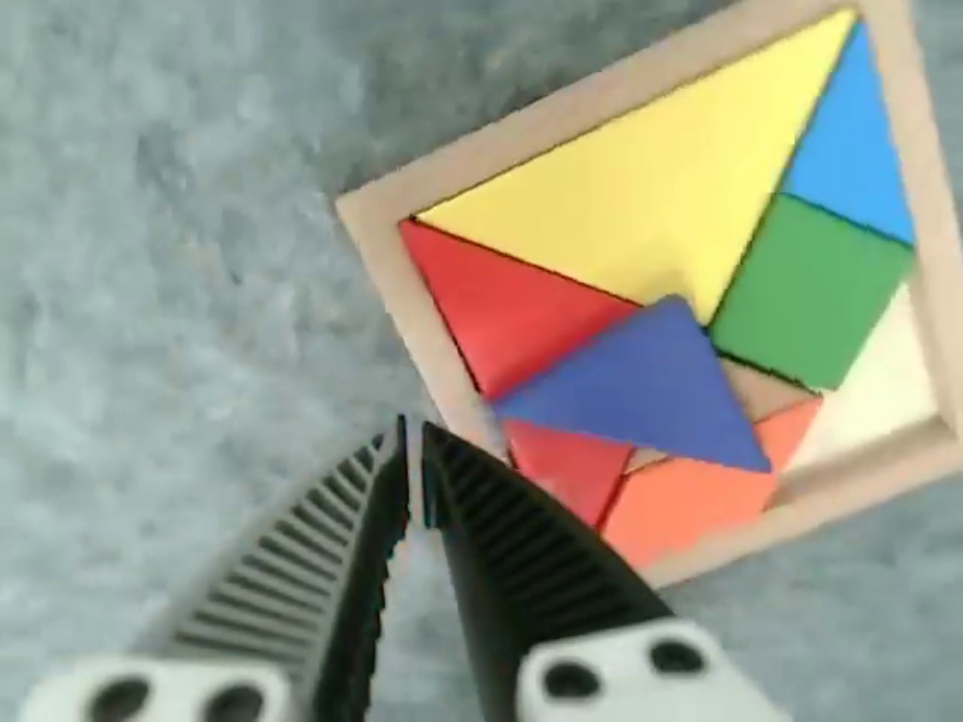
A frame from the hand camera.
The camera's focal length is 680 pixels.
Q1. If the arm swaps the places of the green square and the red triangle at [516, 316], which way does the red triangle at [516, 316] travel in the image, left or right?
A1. right

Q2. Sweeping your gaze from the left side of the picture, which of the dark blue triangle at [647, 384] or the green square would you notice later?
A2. the green square

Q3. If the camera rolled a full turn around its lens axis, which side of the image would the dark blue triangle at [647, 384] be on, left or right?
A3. right

